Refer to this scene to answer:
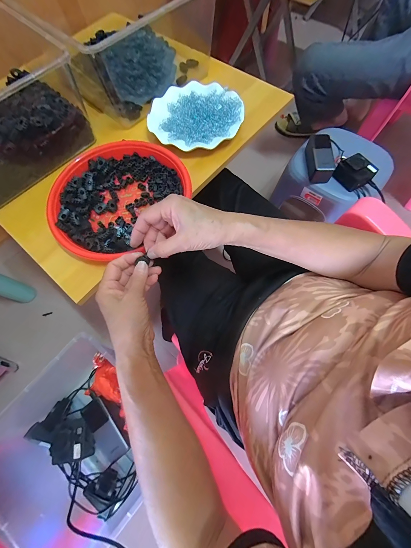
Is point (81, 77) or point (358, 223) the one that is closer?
point (358, 223)

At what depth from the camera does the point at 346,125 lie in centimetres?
112.1

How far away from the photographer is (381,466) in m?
0.149

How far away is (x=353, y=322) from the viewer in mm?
259

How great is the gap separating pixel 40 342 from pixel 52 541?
1.802ft

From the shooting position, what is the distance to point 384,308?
26.6cm

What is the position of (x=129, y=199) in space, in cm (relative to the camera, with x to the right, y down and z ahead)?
(-13.7, -13.3, 42.2)

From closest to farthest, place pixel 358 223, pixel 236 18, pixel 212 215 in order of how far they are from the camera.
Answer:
pixel 212 215, pixel 358 223, pixel 236 18

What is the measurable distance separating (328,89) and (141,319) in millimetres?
933

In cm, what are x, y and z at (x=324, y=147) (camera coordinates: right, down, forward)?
(32.4, -34.6, 64.1)

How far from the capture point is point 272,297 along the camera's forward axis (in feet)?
1.152

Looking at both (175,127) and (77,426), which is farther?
(77,426)

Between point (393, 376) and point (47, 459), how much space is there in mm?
697

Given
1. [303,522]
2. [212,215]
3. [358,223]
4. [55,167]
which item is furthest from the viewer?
[55,167]

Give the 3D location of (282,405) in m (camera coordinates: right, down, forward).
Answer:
(0.084, 0.142, 0.253)

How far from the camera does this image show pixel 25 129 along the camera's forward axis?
37.5cm

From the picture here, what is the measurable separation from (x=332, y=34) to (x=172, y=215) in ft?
7.280

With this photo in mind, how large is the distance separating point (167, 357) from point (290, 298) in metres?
0.603

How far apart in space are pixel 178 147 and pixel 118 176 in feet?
0.412

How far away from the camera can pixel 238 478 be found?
0.280 m

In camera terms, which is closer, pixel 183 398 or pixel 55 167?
pixel 183 398

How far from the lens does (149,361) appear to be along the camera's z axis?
280mm

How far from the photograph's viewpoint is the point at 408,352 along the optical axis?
0.558ft
